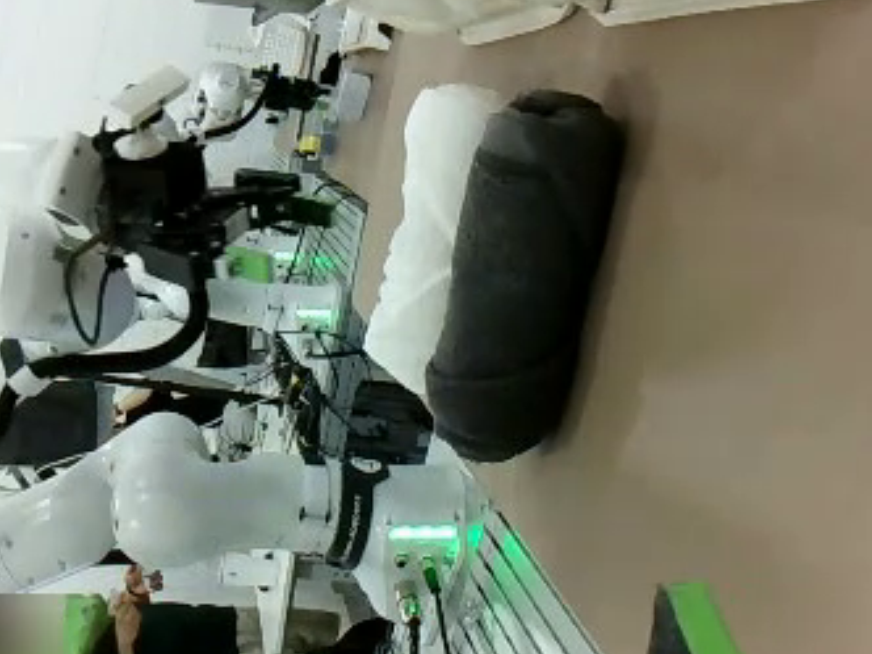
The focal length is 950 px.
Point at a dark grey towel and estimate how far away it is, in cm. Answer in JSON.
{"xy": [547, 161], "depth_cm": 48.6}
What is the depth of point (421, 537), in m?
1.035
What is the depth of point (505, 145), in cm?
49.9
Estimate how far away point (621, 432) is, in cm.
47.7
